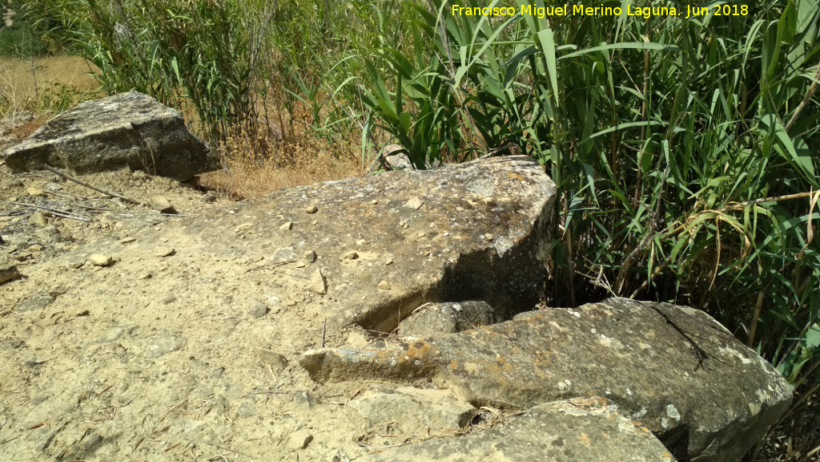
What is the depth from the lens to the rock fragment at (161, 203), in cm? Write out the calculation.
Edge pixels: (150, 198), (178, 213)
Real size across the view ≈ 16.2 cm
Apparent size = √((178 − 150)² + (213 − 198)²) = 32 px
Focal length ≈ 630 px
Depth = focal length × real size ÷ apparent size = 630 × 16.2 ÷ 32 = 318.9 cm
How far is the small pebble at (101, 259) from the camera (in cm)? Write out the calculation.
Edge pixels: (88, 258), (114, 262)
Real size across the view ≈ 9.8 cm
Apparent size = √((114 − 88)² + (262 − 258)²) = 26 px
Depth = focal length × real size ÷ apparent size = 630 × 9.8 ÷ 26 = 237.5 cm
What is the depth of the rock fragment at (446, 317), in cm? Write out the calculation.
Edge pixels: (398, 324), (496, 315)
Real size across the view ≈ 33.0 cm
Apparent size = √((496 − 398)² + (324 − 315)²) = 98 px
Depth = focal length × real size ÷ apparent size = 630 × 33.0 ÷ 98 = 212.1 cm
